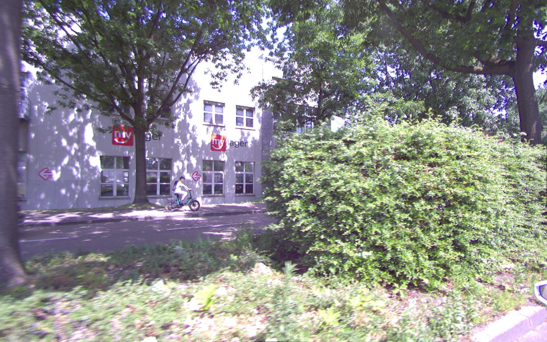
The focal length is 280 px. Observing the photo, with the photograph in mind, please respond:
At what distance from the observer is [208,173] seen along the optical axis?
24550 mm

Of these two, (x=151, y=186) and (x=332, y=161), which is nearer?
(x=332, y=161)

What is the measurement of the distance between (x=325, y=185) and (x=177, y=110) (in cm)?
2208

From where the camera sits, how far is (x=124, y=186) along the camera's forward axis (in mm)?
21188

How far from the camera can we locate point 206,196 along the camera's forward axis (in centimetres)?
2425

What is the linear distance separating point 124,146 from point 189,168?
5.10m

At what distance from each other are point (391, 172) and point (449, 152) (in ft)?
2.76

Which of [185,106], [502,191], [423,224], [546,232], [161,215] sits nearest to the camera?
[423,224]

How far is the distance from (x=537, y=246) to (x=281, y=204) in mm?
3708

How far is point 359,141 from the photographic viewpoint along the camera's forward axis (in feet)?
12.5

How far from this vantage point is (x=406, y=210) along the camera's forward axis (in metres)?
3.38

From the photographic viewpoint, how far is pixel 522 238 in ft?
15.4

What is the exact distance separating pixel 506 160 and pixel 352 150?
2.88 meters

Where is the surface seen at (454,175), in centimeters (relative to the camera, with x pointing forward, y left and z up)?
(349, -223, -3)

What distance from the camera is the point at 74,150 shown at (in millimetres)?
19388

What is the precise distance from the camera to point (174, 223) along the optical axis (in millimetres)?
9901

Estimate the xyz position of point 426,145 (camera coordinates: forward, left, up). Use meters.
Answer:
(3.67, -1.97, 0.35)

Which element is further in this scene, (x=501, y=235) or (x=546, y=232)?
(x=546, y=232)

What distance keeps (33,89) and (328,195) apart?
22979 mm

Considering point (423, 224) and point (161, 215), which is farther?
point (161, 215)

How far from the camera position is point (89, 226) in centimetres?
925

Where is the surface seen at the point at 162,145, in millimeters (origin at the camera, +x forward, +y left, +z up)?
(22448, 9021, 2119)

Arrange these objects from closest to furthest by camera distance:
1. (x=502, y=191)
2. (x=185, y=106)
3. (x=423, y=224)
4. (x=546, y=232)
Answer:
(x=423, y=224) → (x=502, y=191) → (x=546, y=232) → (x=185, y=106)
